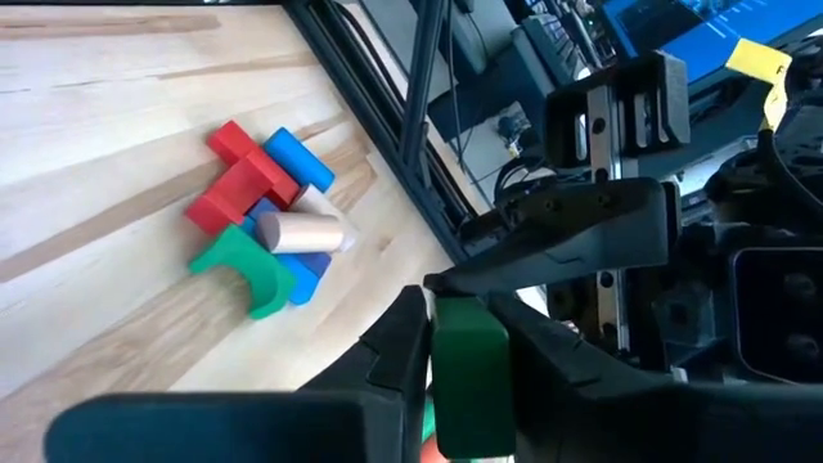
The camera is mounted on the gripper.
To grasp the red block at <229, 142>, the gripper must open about 3 centimeters.
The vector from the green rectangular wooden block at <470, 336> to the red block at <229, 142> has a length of 30 centimeters.
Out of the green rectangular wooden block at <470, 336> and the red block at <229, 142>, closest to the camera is the green rectangular wooden block.
